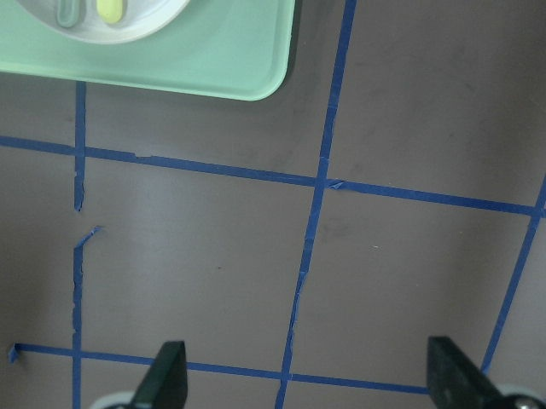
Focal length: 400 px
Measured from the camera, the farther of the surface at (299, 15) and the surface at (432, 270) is the surface at (432, 270).
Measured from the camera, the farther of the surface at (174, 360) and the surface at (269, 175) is the surface at (269, 175).
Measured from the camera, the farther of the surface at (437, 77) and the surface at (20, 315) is the surface at (20, 315).
